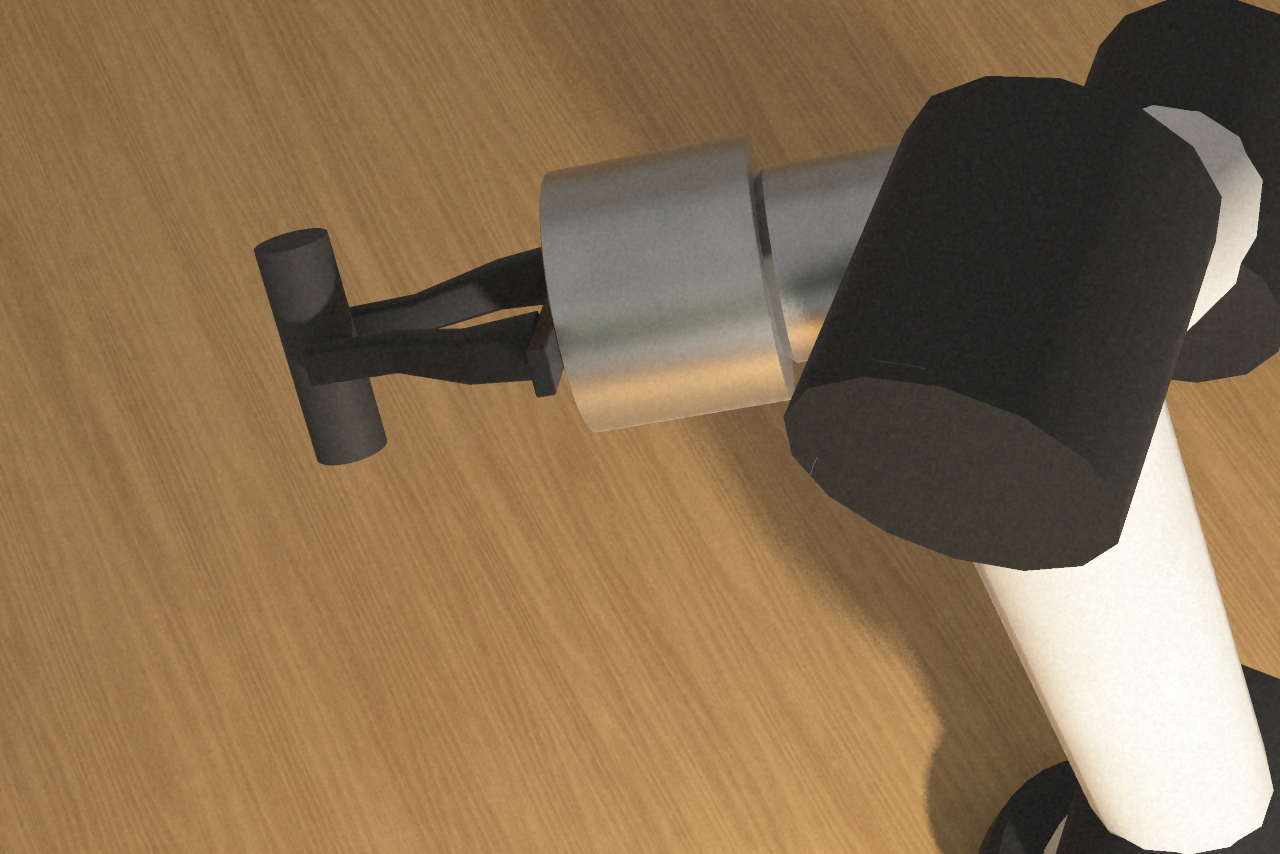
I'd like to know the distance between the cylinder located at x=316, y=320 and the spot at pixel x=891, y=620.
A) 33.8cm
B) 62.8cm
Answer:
A)
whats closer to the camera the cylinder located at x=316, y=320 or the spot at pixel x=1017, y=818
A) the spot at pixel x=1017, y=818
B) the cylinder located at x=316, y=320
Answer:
B)
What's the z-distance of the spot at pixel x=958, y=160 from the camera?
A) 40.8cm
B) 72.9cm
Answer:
A)
